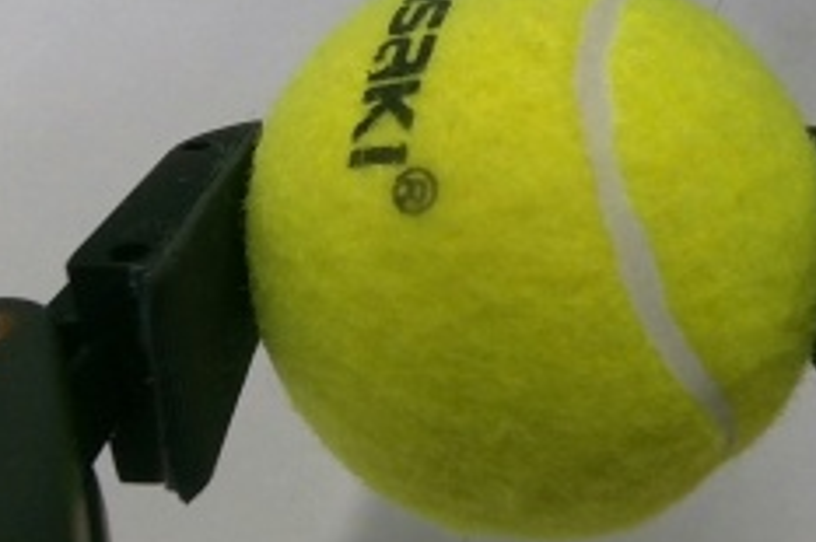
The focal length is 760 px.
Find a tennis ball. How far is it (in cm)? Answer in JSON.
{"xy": [541, 239], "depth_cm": 7.1}
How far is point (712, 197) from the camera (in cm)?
7.5
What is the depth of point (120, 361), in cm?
7.6
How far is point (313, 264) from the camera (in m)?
0.080
